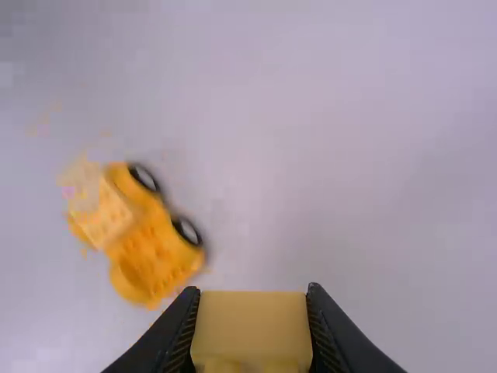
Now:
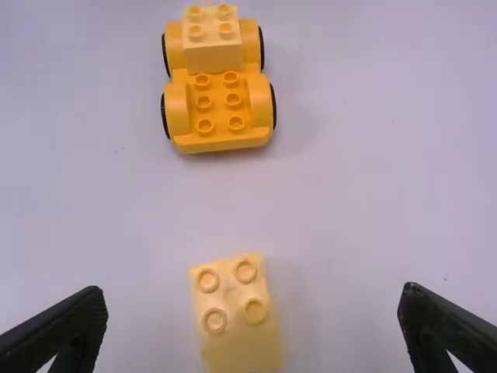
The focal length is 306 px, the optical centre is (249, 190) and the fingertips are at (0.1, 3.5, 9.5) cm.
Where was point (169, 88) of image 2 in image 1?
[112, 279]
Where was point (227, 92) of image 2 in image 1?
[151, 244]
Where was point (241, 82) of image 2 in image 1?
[153, 232]
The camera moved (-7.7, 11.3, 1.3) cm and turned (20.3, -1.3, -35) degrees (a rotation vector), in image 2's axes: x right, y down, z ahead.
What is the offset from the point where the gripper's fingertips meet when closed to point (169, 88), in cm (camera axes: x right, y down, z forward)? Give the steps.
Same point in image 1: (112, 279)
Lens distortion: small
Without the rotation = (112, 279) rotated by (-20.3, 1.3, 35) degrees = (41, 293)
Disparity in y = 293 - 88 = 205 px
Pixels from centre = 293 - 190 = 103 px
Depth = (focal length * move down - pixels from centre * move ahead) / disparity = (306 * 11.3 - 103 * 1.3) / 205 = (3457.8 - 133.9) / 205 = 3323.9 / 205 = 16.2 cm
Right of the camera = (x - centre x) * depth / focal length = (169 - 249) * 16.2 / 306 = -4.2 cm
Down from the camera = (y - centre y) * depth / focal length = (88 - 190) * 16.2 / 306 = -5.4 cm
Offset = (right, down, depth) - fingertips = (-4.2, -5.4, 16.2) - (0.1, 3.5, 9.5) = (-4.3, -8.9, 6.7) cm
Between the fingers? no
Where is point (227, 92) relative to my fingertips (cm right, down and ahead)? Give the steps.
Same point in image 1: (151, 244)
Lens distortion: small
Without the rotation = (151, 244) rotated by (-20.3, 1.3, 35) degrees = (101, 285)
Disparity in y = 285 - 92 = 193 px
Pixels from centre = 285 - 190 = 95 px
Depth = (focal length * move down - pixels from centre * move ahead) / disparity = (306 * 11.3 - 95 * 1.3) / 193 = (3457.8 - 123.5) / 193 = 3334.3 / 193 = 17.3 cm
Right of the camera = (x - centre x) * depth / focal length = (227 - 249) * 17.3 / 306 = -1.2 cm
Down from the camera = (y - centre y) * depth / focal length = (92 - 190) * 17.3 / 306 = -5.5 cm
Offset = (right, down, depth) - fingertips = (-1.2, -5.5, 17.3) - (0.1, 3.5, 9.5) = (-1.3, -9.0, 7.8) cm
Between the fingers? no
